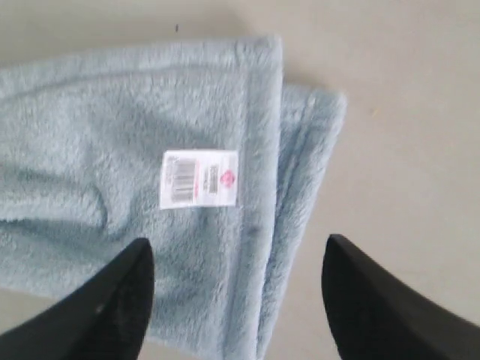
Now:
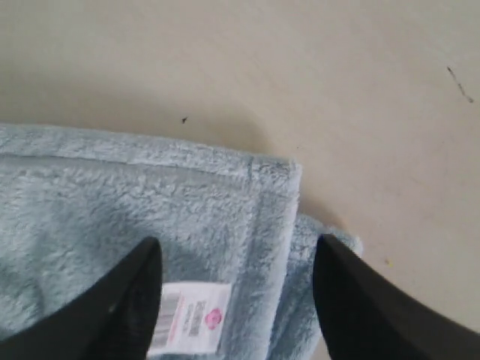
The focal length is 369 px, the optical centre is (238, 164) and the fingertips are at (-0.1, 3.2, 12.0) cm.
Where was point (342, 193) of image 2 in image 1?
[322, 57]
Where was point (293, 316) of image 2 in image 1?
[295, 169]
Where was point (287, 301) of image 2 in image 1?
[289, 160]
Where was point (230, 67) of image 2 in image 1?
out of view
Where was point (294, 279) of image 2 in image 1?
[292, 141]
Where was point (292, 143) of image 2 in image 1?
[271, 22]
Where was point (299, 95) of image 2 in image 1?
out of view
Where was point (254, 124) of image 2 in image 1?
[236, 15]
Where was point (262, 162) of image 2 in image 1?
[246, 44]
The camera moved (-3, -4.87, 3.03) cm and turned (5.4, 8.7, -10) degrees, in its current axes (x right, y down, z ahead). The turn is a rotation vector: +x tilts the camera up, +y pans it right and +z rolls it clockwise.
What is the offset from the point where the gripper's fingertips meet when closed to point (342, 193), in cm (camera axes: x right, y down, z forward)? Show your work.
In image 1: (322, 57)
Lens distortion: small
Without the rotation = (322, 57) rotated by (-5.4, -8.7, 10) degrees = (277, 106)
Parallax in y = 106 - 193 = -87 px
Pixels from centre = 106 - 164 = -58 px
Depth = (focal length * move down - pixels from centre * move ahead) / parallax = (369 * (-4.87) - (-58) * 3.03) / (-87) = (-1797.03 - (-175.74)) / (-87) = -1621.29 / (-87) = 18.6 cm
Right of the camera = (x - centre x) * depth / focal length = (342 - 238) * 18.6 / 369 = 5.2 cm
Down from the camera = (y - centre y) * depth / focal length = (193 - 164) * 18.6 / 369 = 1.5 cm
From the fingertips = (right, down, depth) - fingertips = (5.2, 1.5, 18.6) - (-0.1, 3.2, 12.0) = (5.3, -1.7, 6.6) cm
Between the fingers? no
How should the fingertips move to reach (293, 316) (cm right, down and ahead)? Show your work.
In image 1: (295, 169)
Lens distortion: small
Without the rotation = (295, 169) rotated by (-5.4, -8.7, 10) degrees = (234, 209)
Parallax in y = 209 - 316 = -107 px
Pixels from centre = 209 - 164 = 45 px
Depth = (focal length * move down - pixels from centre * move ahead) / parallax = (369 * (-4.87) - 45 * 3.03) / (-107) = (-1797.03 - 136.35) / (-107) = -1933.38 / (-107) = 18.1 cm
Right of the camera = (x - centre x) * depth / focal length = (293 - 238) * 18.1 / 369 = 2.7 cm
Down from the camera = (y - centre y) * depth / focal length = (316 - 164) * 18.1 / 369 = 7.5 cm
From the fingertips = (right, down, depth) - fingertips = (2.7, 7.5, 18.1) - (-0.1, 3.2, 12.0) = (2.8, 4.3, 6.1) cm
Between the fingers? no
